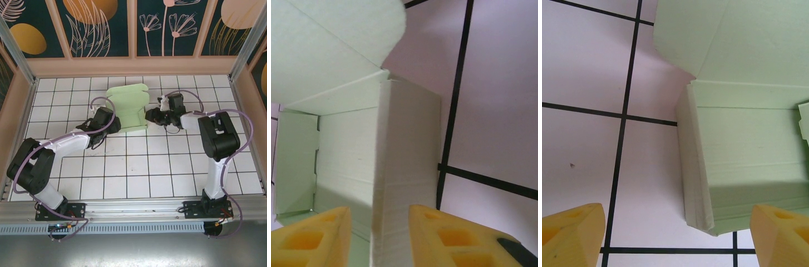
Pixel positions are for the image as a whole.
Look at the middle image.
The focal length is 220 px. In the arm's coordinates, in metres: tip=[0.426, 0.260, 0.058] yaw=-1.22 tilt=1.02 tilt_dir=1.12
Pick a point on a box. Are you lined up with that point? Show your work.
Box: pixel (405, 167)
Spot straight below the gripper: (386, 215)
Offset right in the picture ≈ 0.001 m
Offset up in the picture ≈ 0.021 m
Picture right, in the arm's axes = (cos(yaw), sin(yaw)) = (cos(-1.22), sin(-1.22)) = (0.344, -0.939)
Picture up, in the arm's axes = (-sin(yaw), cos(yaw)) = (0.939, 0.344)
Move = offset right × picture right + offset up × picture up = 0.001 × (0.344, -0.939) + 0.021 × (0.939, 0.344) = (0.020, 0.006) m
Goal = tip + move = (0.426, 0.260) + (0.020, 0.006) = (0.446, 0.266) m
Distance to move = √(0.020² + 0.006²) = 0.021 m
Lined up (within 0.02 m)? 0.021 ≥ 0.02, so no
